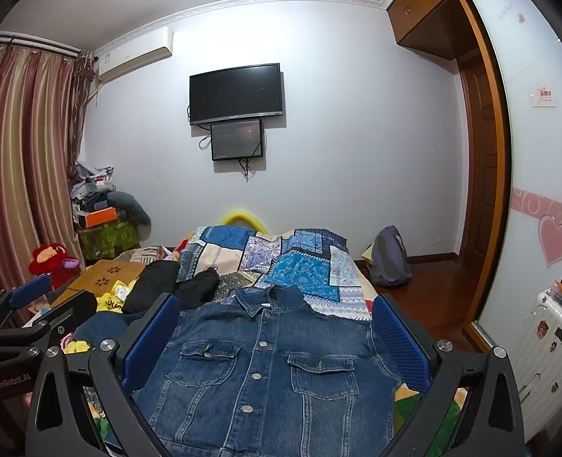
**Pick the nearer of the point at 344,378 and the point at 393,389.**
The point at 393,389.

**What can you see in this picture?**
Your gripper is in front of a blue denim jacket laid out in a room, with a patchwork cover and other belongings behind it, two screens and an air conditioner on the white wall, curtains on the left and a wooden door on the right.

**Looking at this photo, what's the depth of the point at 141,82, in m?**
1.47 metres.

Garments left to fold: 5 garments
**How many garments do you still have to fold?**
5 garments

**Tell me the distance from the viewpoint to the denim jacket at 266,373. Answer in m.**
0.35 metres.

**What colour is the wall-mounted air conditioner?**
The air conditioner is white.

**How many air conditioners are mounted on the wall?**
One

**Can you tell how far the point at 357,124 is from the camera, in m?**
1.57 metres.

